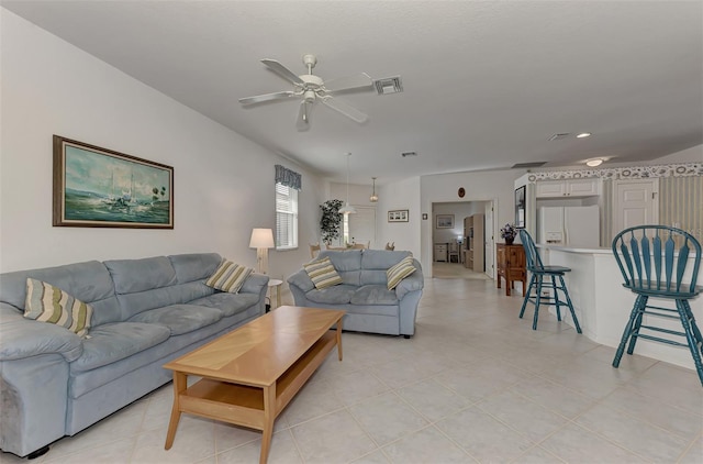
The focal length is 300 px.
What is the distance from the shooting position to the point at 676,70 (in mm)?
2707

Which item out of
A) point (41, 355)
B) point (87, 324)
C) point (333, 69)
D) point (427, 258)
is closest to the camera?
point (41, 355)

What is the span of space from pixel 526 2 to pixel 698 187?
5287 mm

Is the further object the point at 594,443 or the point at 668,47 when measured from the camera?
the point at 668,47

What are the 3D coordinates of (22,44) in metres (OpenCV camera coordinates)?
(-2.31, -1.32, 2.12)

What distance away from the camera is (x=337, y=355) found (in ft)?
9.23

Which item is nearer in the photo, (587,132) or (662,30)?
(662,30)

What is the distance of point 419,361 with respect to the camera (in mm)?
2699

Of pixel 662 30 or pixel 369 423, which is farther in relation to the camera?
pixel 662 30

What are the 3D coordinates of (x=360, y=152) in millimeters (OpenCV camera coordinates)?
(164, -1399, 5305)

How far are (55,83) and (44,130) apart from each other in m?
0.39

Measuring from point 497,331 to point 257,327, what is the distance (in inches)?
105

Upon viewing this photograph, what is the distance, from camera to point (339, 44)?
2.29 meters

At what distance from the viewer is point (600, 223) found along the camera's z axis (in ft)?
16.8

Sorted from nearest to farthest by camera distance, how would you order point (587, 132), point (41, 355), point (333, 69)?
point (41, 355) < point (333, 69) < point (587, 132)

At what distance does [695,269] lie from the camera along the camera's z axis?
219 cm

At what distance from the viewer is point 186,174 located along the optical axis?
3.57 m

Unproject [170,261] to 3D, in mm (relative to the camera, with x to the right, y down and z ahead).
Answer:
(-1850, 298, 3092)

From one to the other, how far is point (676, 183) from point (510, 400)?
5.43 m

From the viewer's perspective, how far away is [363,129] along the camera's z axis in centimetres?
414

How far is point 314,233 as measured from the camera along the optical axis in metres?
7.46

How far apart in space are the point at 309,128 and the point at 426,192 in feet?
14.4

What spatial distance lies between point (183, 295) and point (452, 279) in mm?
5973
